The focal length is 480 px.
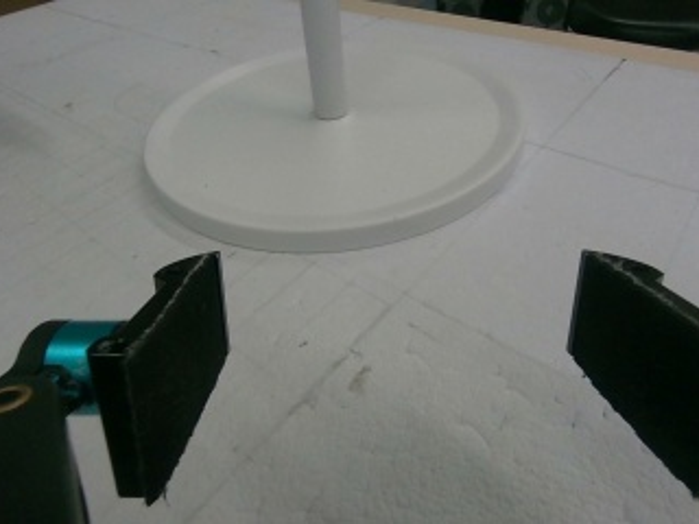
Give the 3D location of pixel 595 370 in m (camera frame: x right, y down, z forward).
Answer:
(0.048, 0.021, 0.092)

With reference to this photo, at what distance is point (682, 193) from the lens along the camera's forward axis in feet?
0.691

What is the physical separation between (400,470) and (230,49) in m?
0.371

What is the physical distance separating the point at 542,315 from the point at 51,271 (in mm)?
203

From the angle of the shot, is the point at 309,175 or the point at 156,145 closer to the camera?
the point at 309,175

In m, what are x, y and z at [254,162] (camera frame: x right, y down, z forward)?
(-0.047, -0.049, 0.235)

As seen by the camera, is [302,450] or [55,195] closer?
[302,450]

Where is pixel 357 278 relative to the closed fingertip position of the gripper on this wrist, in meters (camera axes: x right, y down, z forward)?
(-0.006, 0.000, 0.076)

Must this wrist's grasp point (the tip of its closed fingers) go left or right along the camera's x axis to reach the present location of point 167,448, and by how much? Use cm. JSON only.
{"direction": "left", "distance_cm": 3.8}

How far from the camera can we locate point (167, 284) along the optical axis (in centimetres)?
8.6

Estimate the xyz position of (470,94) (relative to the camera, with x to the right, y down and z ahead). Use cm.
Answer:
(6.9, -9.5, 26.9)

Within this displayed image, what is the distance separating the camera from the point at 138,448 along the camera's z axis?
68 mm

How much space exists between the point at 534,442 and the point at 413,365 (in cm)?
4.2

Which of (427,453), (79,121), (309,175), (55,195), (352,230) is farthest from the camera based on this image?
(79,121)

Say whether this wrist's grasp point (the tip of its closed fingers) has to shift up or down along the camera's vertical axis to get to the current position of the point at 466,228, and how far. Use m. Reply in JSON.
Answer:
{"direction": "up", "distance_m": 0.021}

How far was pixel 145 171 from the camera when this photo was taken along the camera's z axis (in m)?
0.261

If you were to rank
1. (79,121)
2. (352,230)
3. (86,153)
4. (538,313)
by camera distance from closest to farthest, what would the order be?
(538,313) → (352,230) → (86,153) → (79,121)

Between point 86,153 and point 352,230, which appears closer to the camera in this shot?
point 352,230

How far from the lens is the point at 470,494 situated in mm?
127

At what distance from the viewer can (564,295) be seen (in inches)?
6.85

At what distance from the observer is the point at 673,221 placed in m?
0.198

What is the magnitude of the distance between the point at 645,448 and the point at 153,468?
130 mm

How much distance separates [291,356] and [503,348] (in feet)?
0.236

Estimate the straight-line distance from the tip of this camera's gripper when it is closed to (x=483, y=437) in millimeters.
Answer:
60

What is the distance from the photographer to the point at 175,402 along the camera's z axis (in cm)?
7.9

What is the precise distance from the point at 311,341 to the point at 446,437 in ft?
0.184

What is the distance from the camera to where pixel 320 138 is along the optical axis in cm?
24.6
